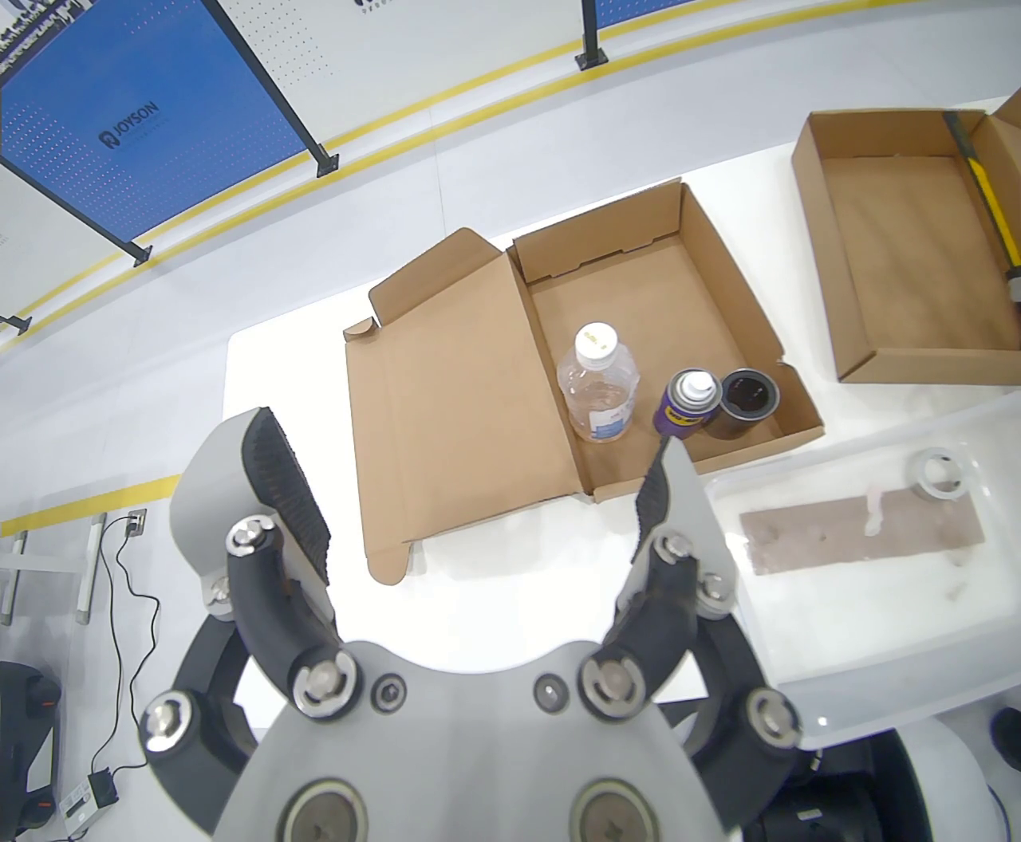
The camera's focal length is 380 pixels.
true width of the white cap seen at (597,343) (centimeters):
3.0
